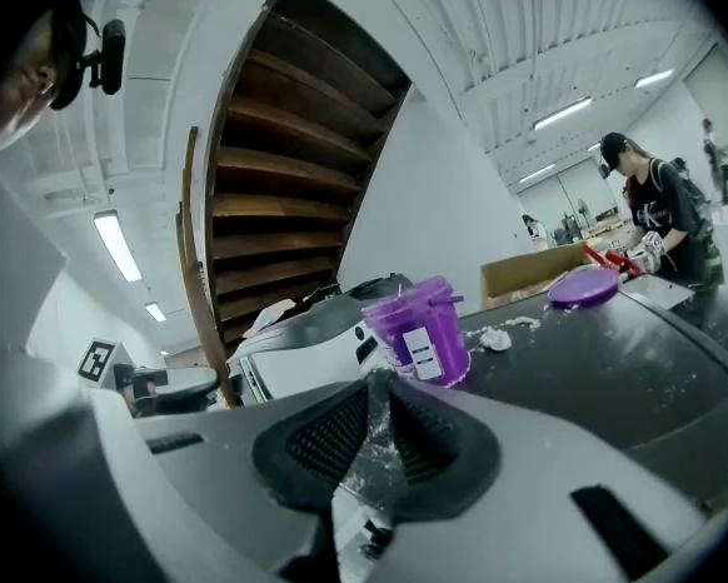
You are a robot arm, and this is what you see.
[INFO] distance camera to the surface at (275, 198): 117.3 centimeters
[INFO] closer one (the surface at (458, 202), the surface at (367, 333)): the surface at (367, 333)
[INFO] sensor-to-surface at (244, 164) distance: 82.4 centimeters
[INFO] point-to-point distance the surface at (532, 299)–the surface at (275, 198): 147.6 centimeters
[INFO] the surface at (317, 123) depth (from camera): 102.3 centimeters
[INFO] proximity winner the surface at (532, 299) vs the surface at (450, 343): the surface at (450, 343)
[INFO] real distance the surface at (458, 202) to the surface at (244, 164): 147.0 centimeters
